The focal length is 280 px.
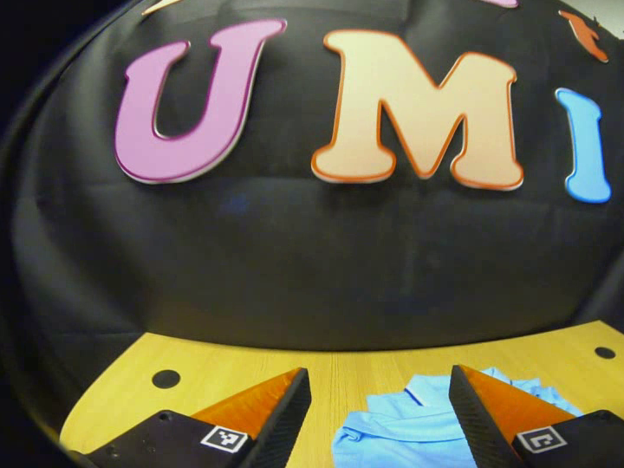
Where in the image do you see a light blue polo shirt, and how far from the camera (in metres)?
(407,464), 0.175 metres

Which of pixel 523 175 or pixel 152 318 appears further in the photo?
pixel 152 318

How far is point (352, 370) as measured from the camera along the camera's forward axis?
37.7 cm

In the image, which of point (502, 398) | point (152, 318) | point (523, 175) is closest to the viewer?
point (502, 398)

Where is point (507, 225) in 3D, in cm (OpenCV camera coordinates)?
(30.2, -2.1, 35.6)

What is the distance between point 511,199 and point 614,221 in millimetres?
328

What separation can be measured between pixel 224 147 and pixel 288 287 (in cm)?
24.7

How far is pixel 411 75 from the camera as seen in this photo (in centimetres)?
33.3

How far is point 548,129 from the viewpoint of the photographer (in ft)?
1.06

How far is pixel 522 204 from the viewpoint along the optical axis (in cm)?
34.6

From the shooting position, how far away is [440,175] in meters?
0.35

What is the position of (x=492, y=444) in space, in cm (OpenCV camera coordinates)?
(5.3, 7.8, 5.0)

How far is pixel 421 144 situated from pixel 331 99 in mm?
146

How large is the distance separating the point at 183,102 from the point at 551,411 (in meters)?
0.53

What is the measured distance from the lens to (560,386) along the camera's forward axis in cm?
22.6

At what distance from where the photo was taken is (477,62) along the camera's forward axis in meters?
0.32

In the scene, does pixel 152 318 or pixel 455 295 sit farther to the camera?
pixel 152 318

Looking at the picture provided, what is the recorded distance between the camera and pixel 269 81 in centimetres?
34.7

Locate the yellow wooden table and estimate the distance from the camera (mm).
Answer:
(351,378), 359 mm
